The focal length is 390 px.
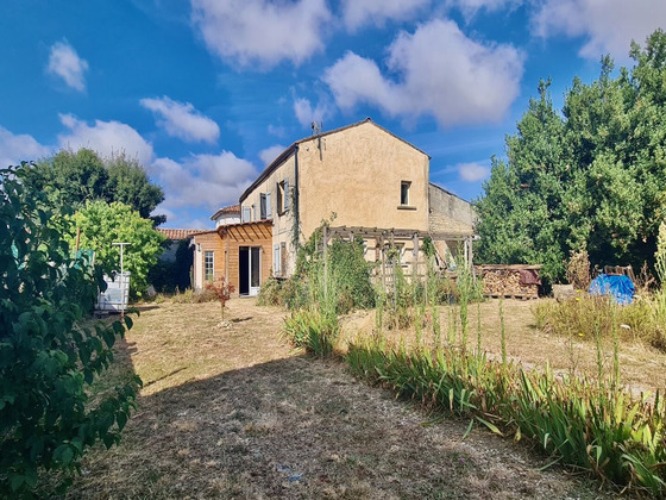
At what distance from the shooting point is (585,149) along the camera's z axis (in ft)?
47.8

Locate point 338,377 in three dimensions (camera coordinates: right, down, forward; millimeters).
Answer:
(79, 1715, 5285)

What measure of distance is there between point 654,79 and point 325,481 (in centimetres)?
1714

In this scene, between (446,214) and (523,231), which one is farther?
(446,214)

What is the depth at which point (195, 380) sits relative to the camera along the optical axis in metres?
5.38

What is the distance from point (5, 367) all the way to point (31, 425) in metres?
0.37

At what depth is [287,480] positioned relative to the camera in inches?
114

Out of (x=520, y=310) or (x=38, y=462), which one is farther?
(x=520, y=310)

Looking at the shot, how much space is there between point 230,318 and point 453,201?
14694 millimetres

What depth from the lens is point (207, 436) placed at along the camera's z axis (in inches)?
144

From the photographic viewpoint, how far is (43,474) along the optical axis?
3.09 meters

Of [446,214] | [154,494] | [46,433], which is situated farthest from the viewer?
[446,214]

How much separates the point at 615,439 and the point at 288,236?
540 inches

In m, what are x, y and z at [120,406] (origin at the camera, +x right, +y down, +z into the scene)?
(-1.23, 0.91, 2.34)

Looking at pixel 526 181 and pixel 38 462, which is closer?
pixel 38 462

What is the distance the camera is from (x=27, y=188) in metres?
2.17

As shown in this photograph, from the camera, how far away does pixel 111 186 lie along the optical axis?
23.9m

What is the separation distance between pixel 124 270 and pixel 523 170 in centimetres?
1555

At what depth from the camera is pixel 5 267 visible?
1.94m

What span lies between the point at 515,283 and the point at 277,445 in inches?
548

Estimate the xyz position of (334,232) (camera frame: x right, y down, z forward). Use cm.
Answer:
(7, -55, 1257)

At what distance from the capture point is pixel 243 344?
24.6 ft

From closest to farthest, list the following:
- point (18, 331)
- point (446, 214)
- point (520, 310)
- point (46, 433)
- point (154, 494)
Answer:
point (18, 331), point (46, 433), point (154, 494), point (520, 310), point (446, 214)
